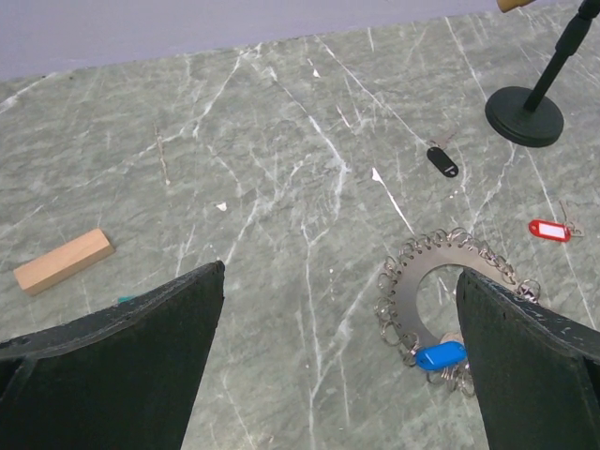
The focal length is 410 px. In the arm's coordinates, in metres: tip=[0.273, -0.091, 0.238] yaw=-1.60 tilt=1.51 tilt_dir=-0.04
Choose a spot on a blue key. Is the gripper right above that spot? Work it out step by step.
Blue key: pixel (442, 355)
Where the gripper would land: (312, 407)
Gap right in the image ≈ 0.108 m
Gap up in the image ≈ 0.041 m
Image right, in the arm's axes = (cos(yaw), sin(yaw)) = (cos(-1.60), sin(-1.60)) = (-0.029, -1.000)
Image up, in the arm's axes = (-sin(yaw), cos(yaw)) = (1.000, -0.029)
Move = gap right · image right + gap up · image up = 0.108 · (-0.029, -1.000) + 0.041 · (1.000, -0.029) = (0.038, -0.109) m
New position = tip + move = (0.273, -0.091) + (0.038, -0.109) = (0.311, -0.200) m
Distance to move = √(0.038² + (-0.109)²) = 0.115 m
Lined up (within 0.02 m)? 0.115 ≥ 0.02, so no
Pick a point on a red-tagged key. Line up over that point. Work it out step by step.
Red-tagged key: pixel (549, 230)
Where the gripper would land: (312, 407)
Gap right in the image ≈ 0.259 m
Gap up in the image ≈ 0.198 m
Image right, in the arm's axes = (cos(yaw), sin(yaw)) = (cos(-1.60), sin(-1.60)) = (-0.029, -1.000)
Image up, in the arm's axes = (-sin(yaw), cos(yaw)) = (1.000, -0.029)
Move = gap right · image right + gap up · image up = 0.259 · (-0.029, -1.000) + 0.198 · (1.000, -0.029) = (0.190, -0.265) m
New position = tip + move = (0.273, -0.091) + (0.190, -0.265) = (0.463, -0.356) m
Distance to move = √(0.190² + (-0.265)²) = 0.326 m
Already lined up (within 0.02 m)? 0.326 ≥ 0.02, so no
